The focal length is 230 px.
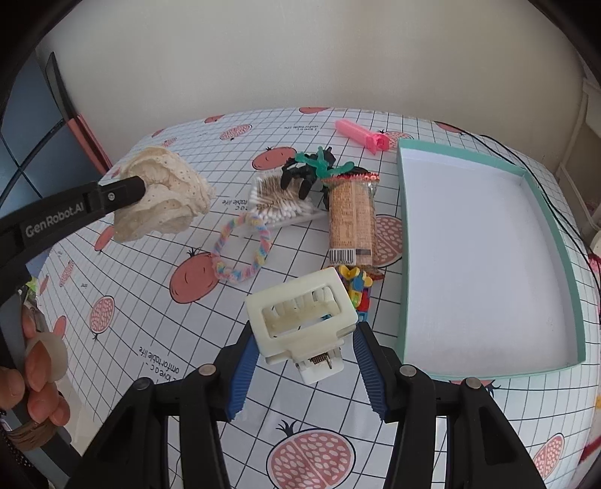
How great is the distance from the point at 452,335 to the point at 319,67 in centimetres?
58.1

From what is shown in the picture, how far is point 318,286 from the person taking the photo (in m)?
0.113

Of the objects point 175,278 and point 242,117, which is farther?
point 242,117

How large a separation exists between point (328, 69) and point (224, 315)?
553 millimetres

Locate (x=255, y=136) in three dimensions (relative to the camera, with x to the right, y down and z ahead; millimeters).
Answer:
(-95, -249, 390)

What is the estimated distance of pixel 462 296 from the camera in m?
0.174

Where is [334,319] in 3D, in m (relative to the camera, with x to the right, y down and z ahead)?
(0.015, 0.026, 0.109)

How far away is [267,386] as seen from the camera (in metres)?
0.167

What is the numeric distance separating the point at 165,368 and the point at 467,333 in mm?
283

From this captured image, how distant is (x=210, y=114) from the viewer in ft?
1.982

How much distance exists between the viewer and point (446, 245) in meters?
0.203

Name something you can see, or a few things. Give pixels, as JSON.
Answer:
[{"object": "white hair clip", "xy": [301, 320]}]

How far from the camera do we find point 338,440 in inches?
5.35

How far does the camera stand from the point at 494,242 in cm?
19.2

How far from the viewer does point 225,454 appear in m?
0.137

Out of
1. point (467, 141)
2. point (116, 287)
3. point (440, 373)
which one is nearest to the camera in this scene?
point (440, 373)

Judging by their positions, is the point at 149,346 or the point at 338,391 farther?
the point at 149,346

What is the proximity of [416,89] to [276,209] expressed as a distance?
1.466 feet
